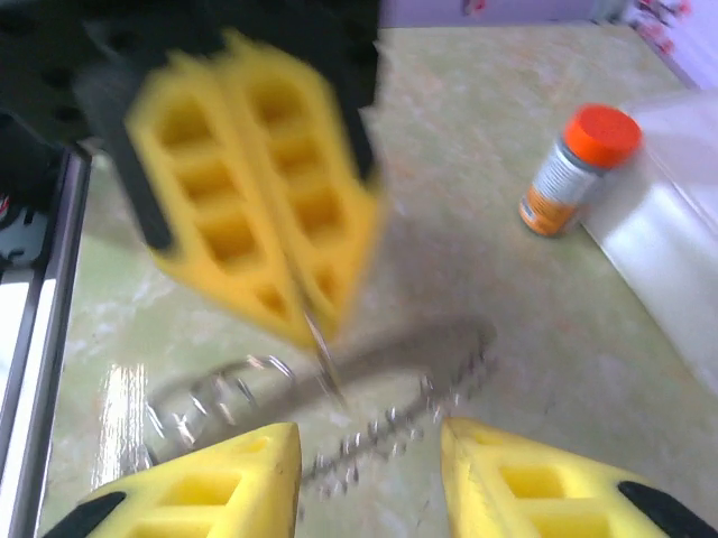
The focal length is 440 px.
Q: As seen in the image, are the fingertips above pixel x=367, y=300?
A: No.
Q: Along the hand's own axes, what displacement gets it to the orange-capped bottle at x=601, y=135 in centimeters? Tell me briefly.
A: 17.3 centimeters right, 2.9 centimeters up and 25.9 centimeters forward, gripper frame.
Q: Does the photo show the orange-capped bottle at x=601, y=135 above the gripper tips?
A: Yes.
